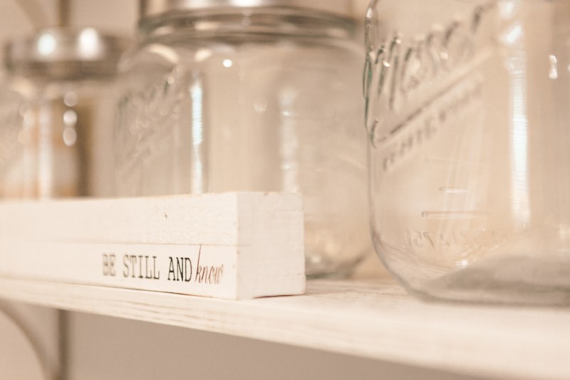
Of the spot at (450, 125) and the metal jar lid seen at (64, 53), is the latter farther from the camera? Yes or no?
yes
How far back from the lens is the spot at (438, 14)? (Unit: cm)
about 52.6 cm
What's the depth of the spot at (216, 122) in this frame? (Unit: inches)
about 25.7 in
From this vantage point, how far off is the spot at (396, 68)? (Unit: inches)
about 21.6 in
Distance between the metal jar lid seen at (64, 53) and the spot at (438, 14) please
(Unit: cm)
about 36.1 cm
